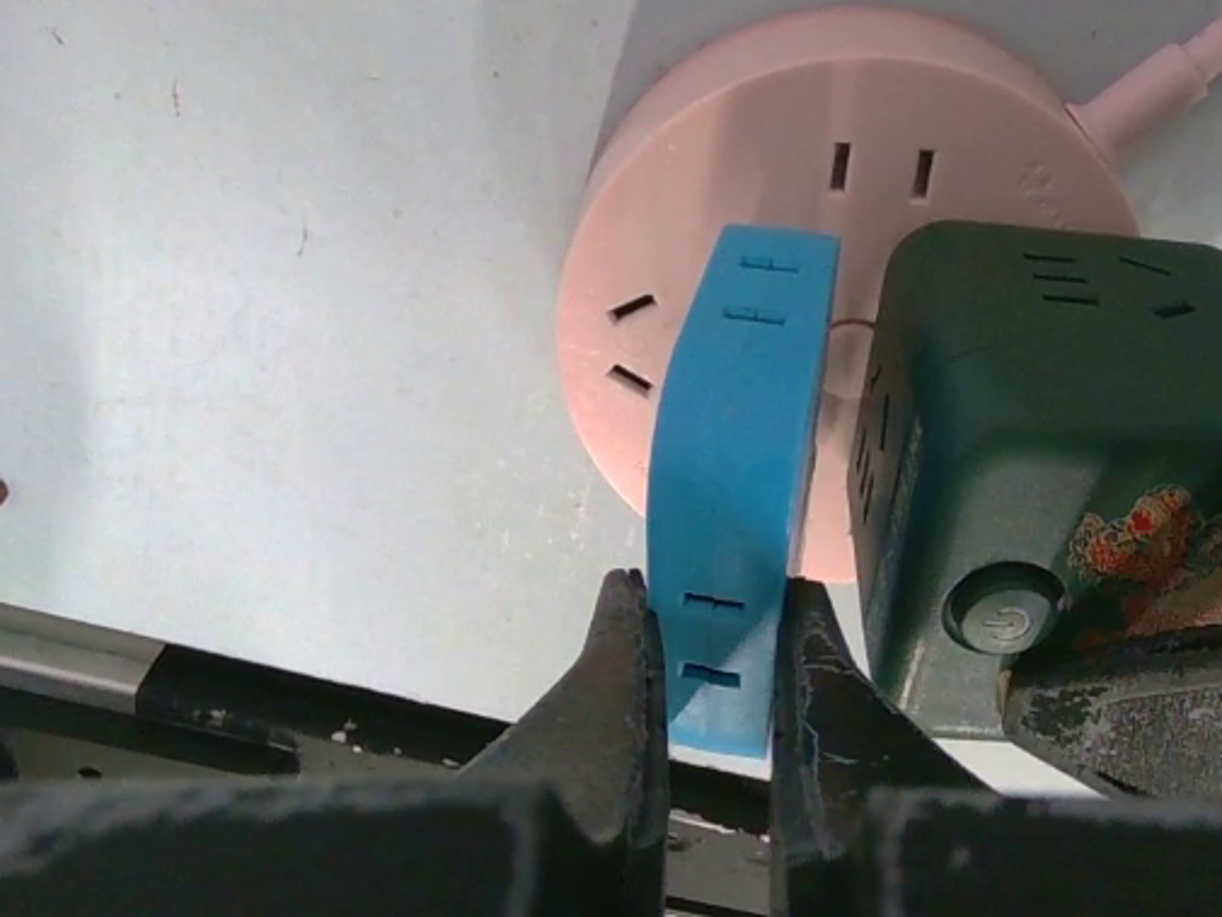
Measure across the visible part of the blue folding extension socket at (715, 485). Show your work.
Real span: about 1.7 cm
Edge pixels: (650, 477), (804, 497)
Span in the image = sqrt((804 - 650)^2 + (497 - 477)^2) = 155 px
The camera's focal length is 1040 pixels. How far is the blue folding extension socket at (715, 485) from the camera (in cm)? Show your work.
Distance from the camera = focal length * real span / span in the image = 1040 * 1.7 / 155 = 11.4 cm
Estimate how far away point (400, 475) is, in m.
0.221
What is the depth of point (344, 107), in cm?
17.4
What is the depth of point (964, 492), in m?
0.120
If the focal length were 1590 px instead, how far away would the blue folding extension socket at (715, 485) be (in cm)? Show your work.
Distance from the camera = focal length * real span / span in the image = 1590 * 1.7 / 155 = 17.4 cm
